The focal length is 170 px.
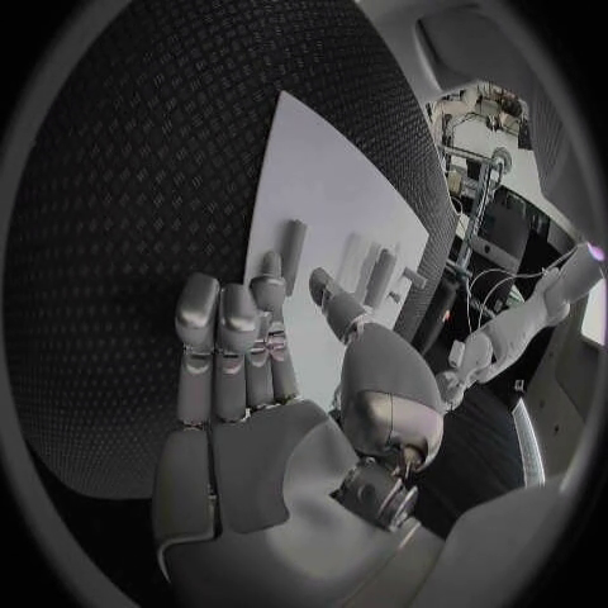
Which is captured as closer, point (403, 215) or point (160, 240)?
point (160, 240)

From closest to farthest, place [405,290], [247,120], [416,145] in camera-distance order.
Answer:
[247,120] < [416,145] < [405,290]

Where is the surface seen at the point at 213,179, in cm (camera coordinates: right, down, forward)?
(-5.6, -6.5, 9.2)

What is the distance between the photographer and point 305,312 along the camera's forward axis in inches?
7.20

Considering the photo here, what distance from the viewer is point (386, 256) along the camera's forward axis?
0.605ft

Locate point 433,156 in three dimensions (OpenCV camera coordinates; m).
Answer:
(0.255, -0.224, 0.217)

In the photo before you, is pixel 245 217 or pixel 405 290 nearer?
pixel 245 217

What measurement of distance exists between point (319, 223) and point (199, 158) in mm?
105

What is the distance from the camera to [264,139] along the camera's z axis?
9.7cm

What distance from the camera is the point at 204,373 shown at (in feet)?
0.258

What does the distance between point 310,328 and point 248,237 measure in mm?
112

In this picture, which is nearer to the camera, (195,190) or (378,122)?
(195,190)

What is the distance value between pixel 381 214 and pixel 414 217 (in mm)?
113

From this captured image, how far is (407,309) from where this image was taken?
41.8cm

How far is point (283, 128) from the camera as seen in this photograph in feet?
0.316

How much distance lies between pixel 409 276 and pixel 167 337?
1.130ft

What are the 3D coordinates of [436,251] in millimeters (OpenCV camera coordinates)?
(412, -125, 407)

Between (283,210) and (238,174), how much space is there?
0.040 meters

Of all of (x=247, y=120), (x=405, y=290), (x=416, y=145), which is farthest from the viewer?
(x=405, y=290)

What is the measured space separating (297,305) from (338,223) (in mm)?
78

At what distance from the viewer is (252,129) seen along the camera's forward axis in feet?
0.296

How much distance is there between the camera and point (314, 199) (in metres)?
0.134

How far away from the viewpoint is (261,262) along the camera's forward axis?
5.18 inches
